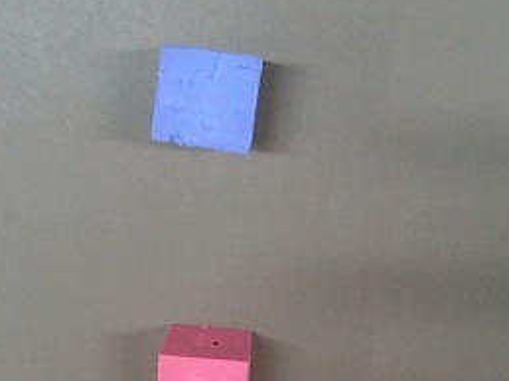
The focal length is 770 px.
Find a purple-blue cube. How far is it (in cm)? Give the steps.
Position in the image: (208, 87)
Edge pixels: (157, 93), (257, 105)
Span in pixels = sqrt((257 - 157)**2 + (105 - 93)**2) = 101 px
True span ~ 6.1 cm
Depth = focal length * true span / span in pixels = 770 * 6.1 / 101 = 46.5 cm
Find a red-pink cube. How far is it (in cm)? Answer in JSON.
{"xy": [202, 368], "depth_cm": 50.7}
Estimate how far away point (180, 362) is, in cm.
50.7
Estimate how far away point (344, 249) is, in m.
0.542
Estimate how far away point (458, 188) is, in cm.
52.7
